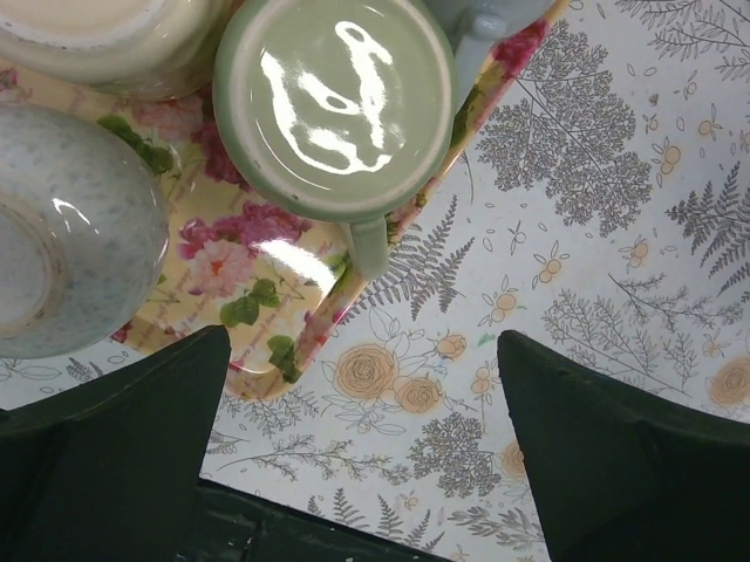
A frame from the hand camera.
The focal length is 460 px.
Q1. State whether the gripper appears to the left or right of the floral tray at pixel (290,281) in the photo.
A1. right

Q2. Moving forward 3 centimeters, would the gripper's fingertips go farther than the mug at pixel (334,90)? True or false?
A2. false

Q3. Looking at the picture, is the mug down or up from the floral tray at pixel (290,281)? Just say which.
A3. up

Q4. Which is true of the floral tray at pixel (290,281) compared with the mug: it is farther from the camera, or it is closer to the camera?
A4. farther

